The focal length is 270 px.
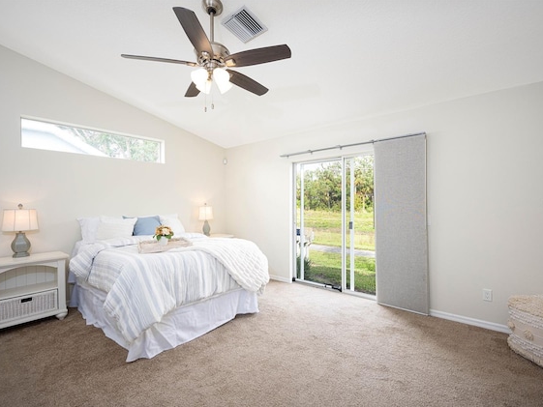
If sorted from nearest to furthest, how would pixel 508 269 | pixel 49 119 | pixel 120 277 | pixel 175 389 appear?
pixel 175 389, pixel 120 277, pixel 508 269, pixel 49 119

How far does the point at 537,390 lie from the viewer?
6.02 feet

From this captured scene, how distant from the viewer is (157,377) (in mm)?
1951

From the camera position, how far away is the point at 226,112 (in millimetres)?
3957

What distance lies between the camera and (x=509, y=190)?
267 centimetres

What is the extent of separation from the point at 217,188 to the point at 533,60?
4506 mm

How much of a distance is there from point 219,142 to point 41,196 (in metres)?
2.83

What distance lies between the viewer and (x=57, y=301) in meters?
2.90

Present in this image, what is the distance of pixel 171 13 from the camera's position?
7.50ft

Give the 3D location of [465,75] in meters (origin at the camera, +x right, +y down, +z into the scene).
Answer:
(1.85, -1.22, 2.60)

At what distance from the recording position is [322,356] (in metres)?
2.24

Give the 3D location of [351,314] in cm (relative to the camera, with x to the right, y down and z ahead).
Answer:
(92, 128, 311)

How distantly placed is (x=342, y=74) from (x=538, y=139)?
193 cm

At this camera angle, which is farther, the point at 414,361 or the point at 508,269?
the point at 508,269

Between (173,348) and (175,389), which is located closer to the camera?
(175,389)

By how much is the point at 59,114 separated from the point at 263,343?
3.67 meters

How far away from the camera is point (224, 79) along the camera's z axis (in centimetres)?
195

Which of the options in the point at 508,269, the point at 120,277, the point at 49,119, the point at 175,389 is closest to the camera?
the point at 175,389

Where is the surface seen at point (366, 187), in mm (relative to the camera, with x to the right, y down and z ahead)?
(1305, -227, 3723)

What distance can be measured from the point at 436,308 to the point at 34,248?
471cm

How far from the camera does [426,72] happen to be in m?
2.63

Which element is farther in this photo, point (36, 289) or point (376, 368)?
point (36, 289)

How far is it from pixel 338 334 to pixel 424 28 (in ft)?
9.03
